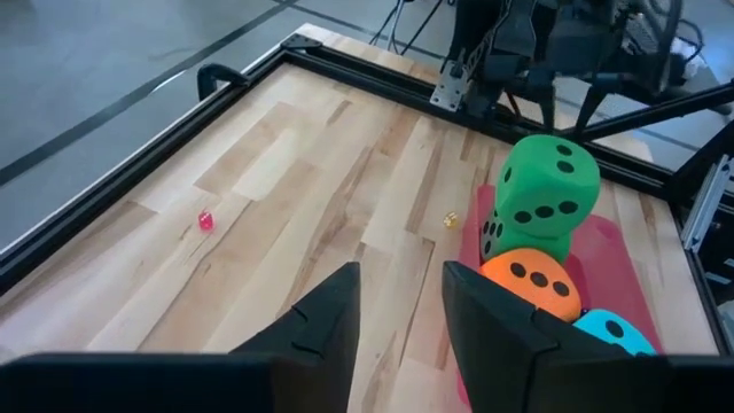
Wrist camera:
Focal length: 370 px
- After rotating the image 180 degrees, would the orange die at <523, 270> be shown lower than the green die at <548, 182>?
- no
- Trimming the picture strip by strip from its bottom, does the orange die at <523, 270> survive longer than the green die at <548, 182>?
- no
